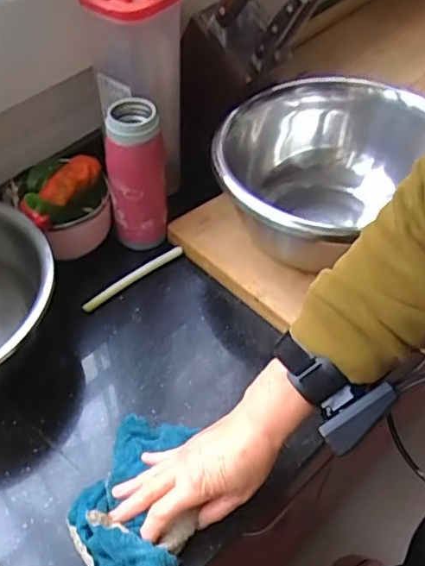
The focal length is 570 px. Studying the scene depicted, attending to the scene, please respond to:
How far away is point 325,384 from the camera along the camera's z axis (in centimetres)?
45.6

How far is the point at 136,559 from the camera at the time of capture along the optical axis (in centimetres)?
45.2

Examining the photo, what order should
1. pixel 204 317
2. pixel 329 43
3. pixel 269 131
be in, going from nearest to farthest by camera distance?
pixel 204 317
pixel 269 131
pixel 329 43

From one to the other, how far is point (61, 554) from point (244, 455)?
0.20 metres

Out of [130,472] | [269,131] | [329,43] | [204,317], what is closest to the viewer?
[130,472]

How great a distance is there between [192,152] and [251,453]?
1.639 feet

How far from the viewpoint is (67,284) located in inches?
27.82

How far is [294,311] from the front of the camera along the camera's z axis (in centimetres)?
66.9

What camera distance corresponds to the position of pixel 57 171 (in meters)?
0.75

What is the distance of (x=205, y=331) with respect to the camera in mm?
681

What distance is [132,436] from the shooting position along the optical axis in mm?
569

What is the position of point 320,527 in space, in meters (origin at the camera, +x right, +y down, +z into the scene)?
(0.233, 0.524, 1.142)

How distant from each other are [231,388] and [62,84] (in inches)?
16.60

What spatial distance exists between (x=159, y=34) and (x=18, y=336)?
372mm

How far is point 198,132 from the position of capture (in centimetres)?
84.2

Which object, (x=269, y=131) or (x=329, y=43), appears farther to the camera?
(x=329, y=43)

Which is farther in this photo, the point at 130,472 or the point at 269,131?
the point at 269,131

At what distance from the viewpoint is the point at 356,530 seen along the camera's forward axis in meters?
1.14

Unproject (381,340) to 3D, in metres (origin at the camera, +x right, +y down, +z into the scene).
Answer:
(0.126, 0.048, 0.439)

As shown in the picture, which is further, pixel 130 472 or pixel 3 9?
pixel 3 9

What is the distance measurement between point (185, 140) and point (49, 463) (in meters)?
0.48

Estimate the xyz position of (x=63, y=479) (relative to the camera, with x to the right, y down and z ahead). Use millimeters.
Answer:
(-150, 198, 535)

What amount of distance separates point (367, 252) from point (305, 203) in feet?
1.22
